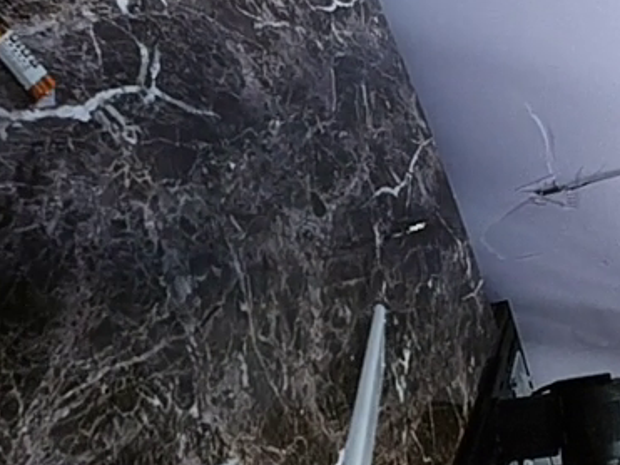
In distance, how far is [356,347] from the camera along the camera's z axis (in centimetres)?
34.7

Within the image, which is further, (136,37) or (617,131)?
(617,131)

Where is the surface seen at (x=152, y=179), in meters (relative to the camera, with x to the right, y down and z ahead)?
(-0.067, -0.023, 0.239)

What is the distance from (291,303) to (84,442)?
5.79 inches

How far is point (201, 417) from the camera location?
0.739 ft

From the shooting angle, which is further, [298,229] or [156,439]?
[298,229]

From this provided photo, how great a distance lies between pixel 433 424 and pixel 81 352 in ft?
1.014

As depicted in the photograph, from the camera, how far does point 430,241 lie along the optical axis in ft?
1.664

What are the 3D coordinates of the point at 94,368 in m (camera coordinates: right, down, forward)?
(-0.077, 0.047, 0.189)

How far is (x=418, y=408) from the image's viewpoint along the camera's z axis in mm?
403

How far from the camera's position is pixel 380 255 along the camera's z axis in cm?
41.0

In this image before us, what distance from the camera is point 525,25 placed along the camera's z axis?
588 mm

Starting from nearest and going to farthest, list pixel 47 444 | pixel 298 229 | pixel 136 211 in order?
pixel 47 444, pixel 136 211, pixel 298 229

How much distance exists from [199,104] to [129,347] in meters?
0.129

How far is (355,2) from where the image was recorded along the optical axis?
0.513m

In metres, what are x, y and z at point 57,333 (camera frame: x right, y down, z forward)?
(-0.086, 0.033, 0.180)

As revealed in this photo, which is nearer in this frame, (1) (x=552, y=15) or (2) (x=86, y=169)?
(2) (x=86, y=169)

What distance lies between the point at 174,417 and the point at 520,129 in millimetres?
545

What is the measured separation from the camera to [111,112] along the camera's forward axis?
0.746 ft

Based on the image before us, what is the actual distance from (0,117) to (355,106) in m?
0.304

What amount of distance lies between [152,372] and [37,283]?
58 mm

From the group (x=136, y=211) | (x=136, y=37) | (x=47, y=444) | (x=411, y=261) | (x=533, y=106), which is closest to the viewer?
(x=47, y=444)

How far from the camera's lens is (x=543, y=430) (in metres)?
0.467
